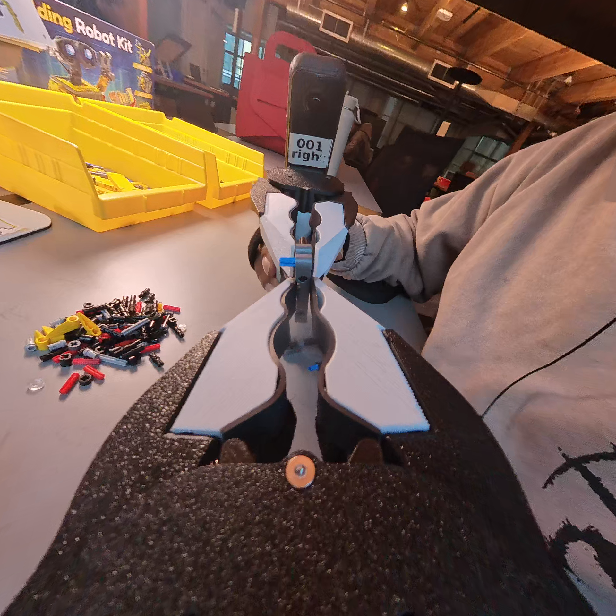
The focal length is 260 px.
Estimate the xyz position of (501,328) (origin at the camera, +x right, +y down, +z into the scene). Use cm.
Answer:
(17.3, 1.8, 23.1)

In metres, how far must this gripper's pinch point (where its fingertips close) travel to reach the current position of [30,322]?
0.235

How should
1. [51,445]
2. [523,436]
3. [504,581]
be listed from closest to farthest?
1. [504,581]
2. [51,445]
3. [523,436]

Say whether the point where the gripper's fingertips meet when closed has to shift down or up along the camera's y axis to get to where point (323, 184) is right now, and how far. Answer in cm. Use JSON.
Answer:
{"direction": "up", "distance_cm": 9.9}

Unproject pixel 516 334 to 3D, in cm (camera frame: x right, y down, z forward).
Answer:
(17.7, 2.2, 21.9)

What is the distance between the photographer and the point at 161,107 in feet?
2.416

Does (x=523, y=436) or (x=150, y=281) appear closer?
(x=523, y=436)

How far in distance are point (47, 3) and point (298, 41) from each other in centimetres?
68.4

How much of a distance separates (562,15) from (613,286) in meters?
4.631

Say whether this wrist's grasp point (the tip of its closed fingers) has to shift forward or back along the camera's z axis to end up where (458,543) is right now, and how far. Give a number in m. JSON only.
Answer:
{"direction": "back", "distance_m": 0.110}

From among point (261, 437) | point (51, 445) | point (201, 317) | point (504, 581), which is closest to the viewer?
point (504, 581)

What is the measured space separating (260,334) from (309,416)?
0.510ft

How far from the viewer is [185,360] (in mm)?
83

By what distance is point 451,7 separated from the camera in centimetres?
400.5

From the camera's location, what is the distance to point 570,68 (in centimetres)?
400.3

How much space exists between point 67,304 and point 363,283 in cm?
37.3

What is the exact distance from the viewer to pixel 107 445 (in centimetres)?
6.4

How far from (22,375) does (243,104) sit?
42.67 inches

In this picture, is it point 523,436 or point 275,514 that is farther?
point 523,436

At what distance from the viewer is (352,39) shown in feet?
16.322

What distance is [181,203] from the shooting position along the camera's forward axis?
424 mm

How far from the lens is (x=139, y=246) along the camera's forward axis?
13.49 inches

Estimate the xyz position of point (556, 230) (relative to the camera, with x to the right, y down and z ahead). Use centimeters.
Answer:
(21.9, -6.8, 22.8)

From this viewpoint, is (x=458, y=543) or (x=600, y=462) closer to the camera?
(x=458, y=543)

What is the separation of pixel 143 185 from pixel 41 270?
0.303 meters

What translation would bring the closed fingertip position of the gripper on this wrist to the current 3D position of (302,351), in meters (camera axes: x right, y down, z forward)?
(-0.006, 0.062, 0.131)

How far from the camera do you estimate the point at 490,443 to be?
61 mm
